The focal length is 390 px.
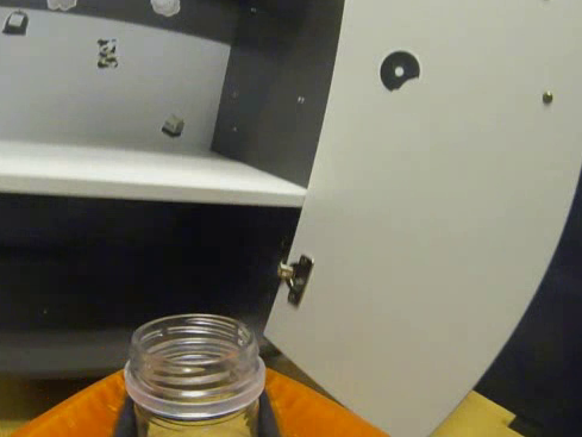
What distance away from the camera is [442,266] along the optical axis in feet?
0.91

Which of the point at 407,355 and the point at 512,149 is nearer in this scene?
the point at 512,149

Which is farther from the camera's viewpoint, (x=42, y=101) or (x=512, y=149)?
(x=42, y=101)

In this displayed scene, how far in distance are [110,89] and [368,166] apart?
0.39 m

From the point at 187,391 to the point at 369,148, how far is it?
0.955 ft

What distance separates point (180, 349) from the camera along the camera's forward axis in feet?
0.37

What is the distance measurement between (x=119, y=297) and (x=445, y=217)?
1.203 feet

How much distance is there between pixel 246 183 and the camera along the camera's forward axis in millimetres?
372

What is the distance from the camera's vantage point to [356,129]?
351mm

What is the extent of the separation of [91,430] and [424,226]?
0.889 feet

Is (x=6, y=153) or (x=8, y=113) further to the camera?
(x=8, y=113)

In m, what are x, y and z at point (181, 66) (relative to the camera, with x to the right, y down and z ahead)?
(-0.161, -0.271, 0.531)

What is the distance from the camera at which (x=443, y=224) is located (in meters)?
0.28

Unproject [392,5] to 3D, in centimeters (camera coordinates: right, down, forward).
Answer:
(11.2, -22.8, 30.9)

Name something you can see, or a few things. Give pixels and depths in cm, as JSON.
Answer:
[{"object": "white cabinet", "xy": [58, 170], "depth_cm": 26.3}]

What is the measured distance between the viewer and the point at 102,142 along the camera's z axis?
1.650 feet

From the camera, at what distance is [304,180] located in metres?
0.42

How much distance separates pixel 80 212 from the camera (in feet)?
1.60
